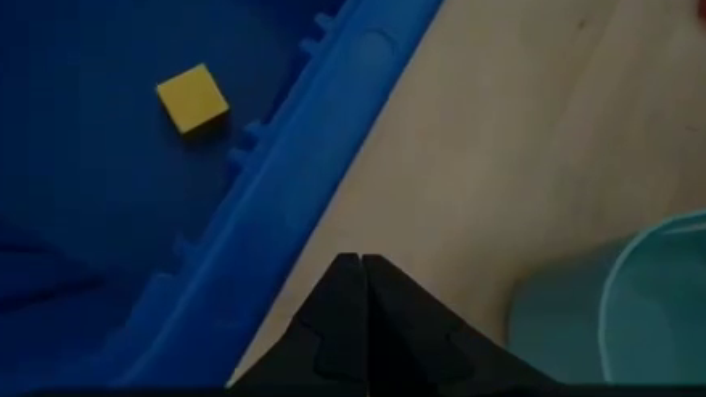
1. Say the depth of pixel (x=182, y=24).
Close to 0.307 m.
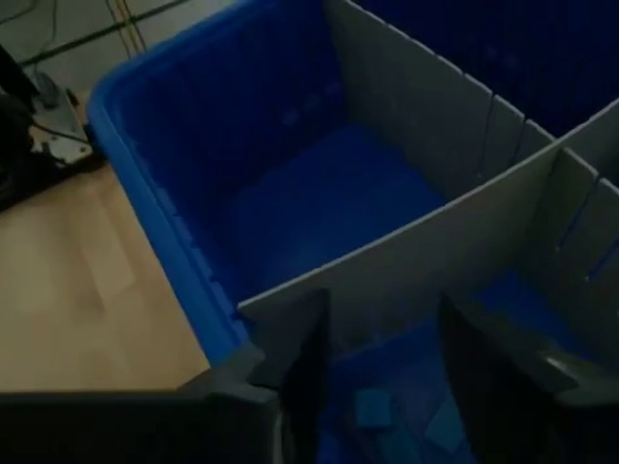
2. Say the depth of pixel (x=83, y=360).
Close to 0.466 m.
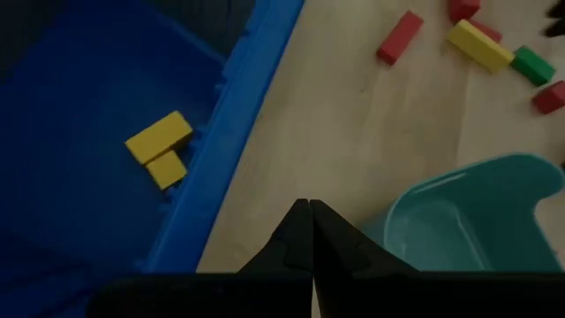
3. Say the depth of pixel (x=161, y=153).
Close to 0.289 m.
